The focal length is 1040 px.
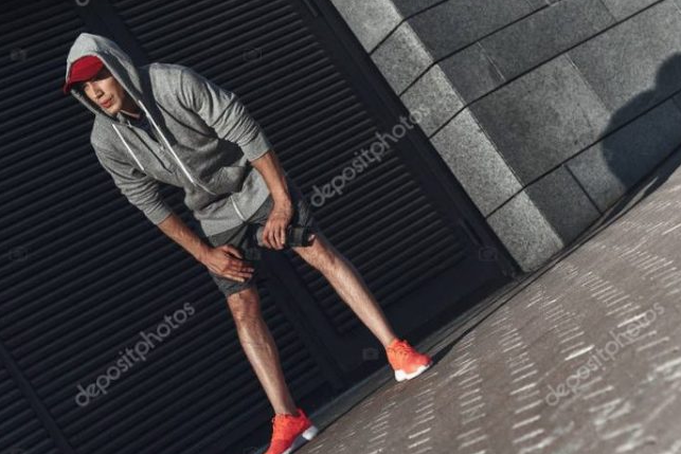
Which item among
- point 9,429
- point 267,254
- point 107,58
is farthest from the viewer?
point 267,254

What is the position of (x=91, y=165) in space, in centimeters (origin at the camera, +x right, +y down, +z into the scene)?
(-190, -47, 793)

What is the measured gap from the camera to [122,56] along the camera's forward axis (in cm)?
517

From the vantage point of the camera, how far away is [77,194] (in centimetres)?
781

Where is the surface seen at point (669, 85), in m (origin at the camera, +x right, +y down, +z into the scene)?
(2.88, -1.24, 9.15)

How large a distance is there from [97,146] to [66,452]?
254cm

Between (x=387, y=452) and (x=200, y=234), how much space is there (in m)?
2.06

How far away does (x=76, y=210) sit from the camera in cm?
775

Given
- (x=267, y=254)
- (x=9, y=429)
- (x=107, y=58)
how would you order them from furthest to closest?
(x=267, y=254) → (x=9, y=429) → (x=107, y=58)

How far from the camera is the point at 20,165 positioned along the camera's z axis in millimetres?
7696

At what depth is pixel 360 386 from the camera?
7.69m

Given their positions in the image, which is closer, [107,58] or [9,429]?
[107,58]

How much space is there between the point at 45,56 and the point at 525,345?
4.79 meters

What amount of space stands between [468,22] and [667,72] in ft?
6.22

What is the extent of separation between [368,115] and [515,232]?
5.22 feet

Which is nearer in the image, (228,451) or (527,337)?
(527,337)

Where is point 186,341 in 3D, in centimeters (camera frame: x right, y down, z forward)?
(-113, 84, 769)

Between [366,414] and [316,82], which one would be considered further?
[316,82]

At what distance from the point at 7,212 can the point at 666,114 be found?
5.52m

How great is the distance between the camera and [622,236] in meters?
6.69

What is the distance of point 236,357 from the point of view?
7750 millimetres

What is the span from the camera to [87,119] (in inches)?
316

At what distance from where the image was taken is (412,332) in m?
8.31
